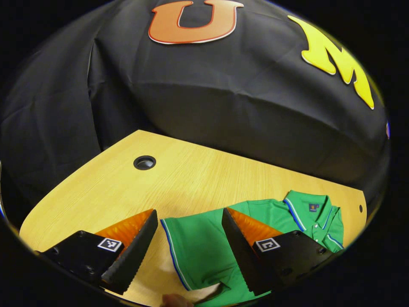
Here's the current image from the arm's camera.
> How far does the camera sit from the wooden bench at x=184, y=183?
Around 243 millimetres
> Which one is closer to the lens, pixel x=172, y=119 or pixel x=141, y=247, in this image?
Pixel x=141, y=247
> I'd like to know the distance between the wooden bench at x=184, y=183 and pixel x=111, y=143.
Around 446 millimetres
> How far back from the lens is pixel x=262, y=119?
Around 285 millimetres
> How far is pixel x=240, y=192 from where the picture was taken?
Around 241 millimetres
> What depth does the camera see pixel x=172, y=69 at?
Around 272 millimetres
